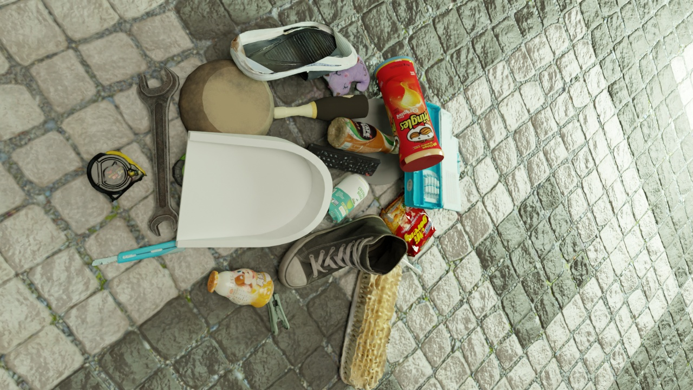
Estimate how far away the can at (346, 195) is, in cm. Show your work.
Edges: (328, 213), (364, 178)
Actual span across the view ≈ 9.8 cm
Span in pixels = sqrt((364 - 328)^2 + (213 - 178)^2) = 50 px
Focal length ≈ 500 px
Depth = focal length * actual span / span in pixels = 500 * 9.8 / 50 = 98.0 cm
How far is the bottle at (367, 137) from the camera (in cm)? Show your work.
Edges: (327, 131), (398, 146)
Actual span across the view ≈ 14.2 cm
Span in pixels = sqrt((398 - 327)^2 + (146 - 131)^2) = 73 px
Depth = focal length * actual span / span in pixels = 500 * 14.2 / 73 = 97.3 cm
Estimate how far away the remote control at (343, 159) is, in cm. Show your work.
Edges: (306, 148), (379, 165)
Actual span across the view ≈ 14.5 cm
Span in pixels = sqrt((379 - 306)^2 + (165 - 148)^2) = 75 px
Depth = focal length * actual span / span in pixels = 500 * 14.5 / 75 = 96.7 cm
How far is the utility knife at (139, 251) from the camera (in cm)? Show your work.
Edges: (91, 263), (176, 245)
Actual span across the view ≈ 13.9 cm
Span in pixels = sqrt((176 - 91)^2 + (263 - 245)^2) = 87 px
Depth = focal length * actual span / span in pixels = 500 * 13.9 / 87 = 79.9 cm
